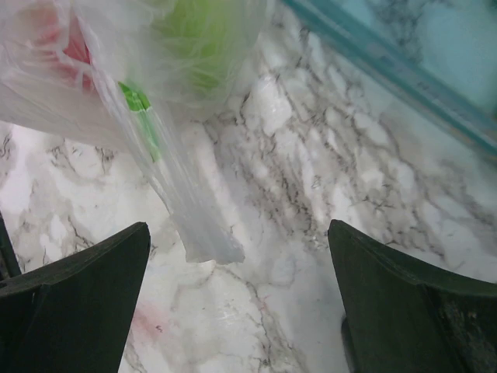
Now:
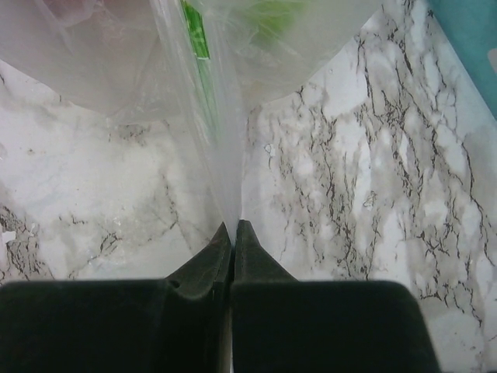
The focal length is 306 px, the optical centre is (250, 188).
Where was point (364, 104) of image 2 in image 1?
[292, 116]
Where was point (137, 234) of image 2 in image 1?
[165, 241]
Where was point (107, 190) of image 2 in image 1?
[142, 219]
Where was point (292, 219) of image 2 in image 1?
[262, 209]
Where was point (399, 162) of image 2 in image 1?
[331, 149]
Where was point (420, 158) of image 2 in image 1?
[347, 142]
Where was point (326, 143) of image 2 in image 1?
[272, 151]
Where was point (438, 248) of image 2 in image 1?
[384, 205]
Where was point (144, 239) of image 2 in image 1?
[171, 244]
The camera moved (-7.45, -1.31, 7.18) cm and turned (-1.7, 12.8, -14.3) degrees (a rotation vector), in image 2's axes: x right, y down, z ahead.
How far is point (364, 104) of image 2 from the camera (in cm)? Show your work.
In image 1: (292, 116)
Lens distortion: small
Corrected for the turn = (292, 116) rotated by (1.7, -12.8, 14.3) degrees = (242, 111)
Disparity in x = 242 − 364 = -122 px
Pixels from centre = 242 − 250 = -8 px
Depth = (focal length × move right − pixels from centre × move ahead) ÷ disparity = (306 × (-7.45) − (-8) × 7.18) ÷ (-122) = (-2279.7 − (-57.44)) ÷ (-122) = -2222.26 ÷ (-122) = 18.2 cm
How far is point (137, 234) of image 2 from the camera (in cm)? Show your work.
In image 1: (165, 241)
Lens distortion: small
Corrected for the turn = (165, 241) rotated by (1.7, -12.8, 14.3) degrees = (75, 203)
Disparity in x = 75 − 137 = -62 px
Pixels from centre = 75 − 250 = -175 px
Depth = (focal length × move right − pixels from centre × move ahead) ÷ disparity = (306 × (-7.45) − (-175) × 7.18) ÷ (-62) = (-2279.7 − (-1256.5)) ÷ (-62) = -1023.2 ÷ (-62) = 16.5 cm
